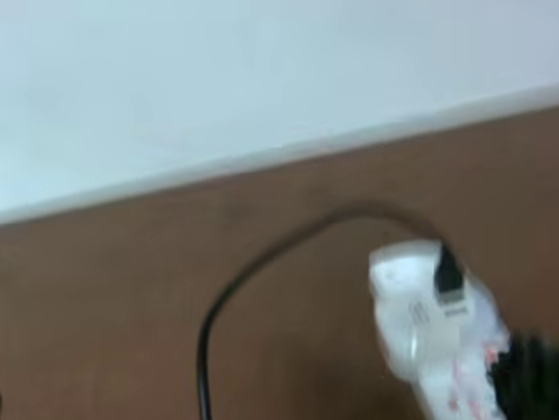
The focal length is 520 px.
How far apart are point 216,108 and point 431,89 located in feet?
0.770

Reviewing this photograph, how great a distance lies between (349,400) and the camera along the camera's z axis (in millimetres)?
346

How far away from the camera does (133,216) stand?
0.544 m

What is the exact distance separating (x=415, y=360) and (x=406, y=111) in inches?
13.24

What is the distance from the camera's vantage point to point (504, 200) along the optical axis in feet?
1.548

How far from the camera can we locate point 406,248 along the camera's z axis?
0.445 meters

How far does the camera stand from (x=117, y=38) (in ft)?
1.578

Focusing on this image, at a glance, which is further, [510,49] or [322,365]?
[510,49]

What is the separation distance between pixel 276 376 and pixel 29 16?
0.386 m

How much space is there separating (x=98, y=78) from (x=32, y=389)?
0.972 ft

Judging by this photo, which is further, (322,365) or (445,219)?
(445,219)

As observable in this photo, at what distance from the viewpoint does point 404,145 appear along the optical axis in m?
0.563

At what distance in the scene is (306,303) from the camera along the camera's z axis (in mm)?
415

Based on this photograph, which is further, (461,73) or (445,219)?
(461,73)

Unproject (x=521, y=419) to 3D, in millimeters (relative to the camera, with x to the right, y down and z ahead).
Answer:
(41, 36, 93)

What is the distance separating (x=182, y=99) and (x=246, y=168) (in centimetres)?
10.5

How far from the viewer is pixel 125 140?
0.546 meters

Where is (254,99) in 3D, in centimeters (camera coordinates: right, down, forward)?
(-2.8, -11.8, 54.5)

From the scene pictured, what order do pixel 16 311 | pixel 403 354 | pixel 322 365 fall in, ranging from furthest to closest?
pixel 16 311
pixel 322 365
pixel 403 354

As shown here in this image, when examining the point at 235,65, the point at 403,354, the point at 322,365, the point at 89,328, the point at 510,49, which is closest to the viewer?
the point at 403,354

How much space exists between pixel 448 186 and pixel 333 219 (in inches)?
4.45

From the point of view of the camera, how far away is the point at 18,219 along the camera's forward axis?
57.5 cm

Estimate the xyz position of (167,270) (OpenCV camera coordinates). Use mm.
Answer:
(-105, 56, 469)
